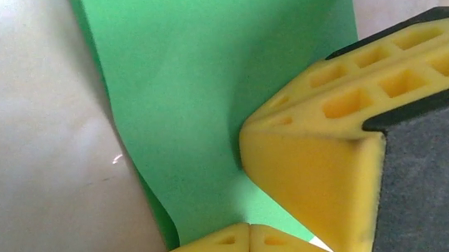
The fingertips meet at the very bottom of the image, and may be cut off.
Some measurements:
<question>the move, not forward, that aims the claw at the green sheet @ x=201, y=14 (m)? Round it.</question>
<answer>left by 0.01 meters, up by 0.06 meters</answer>
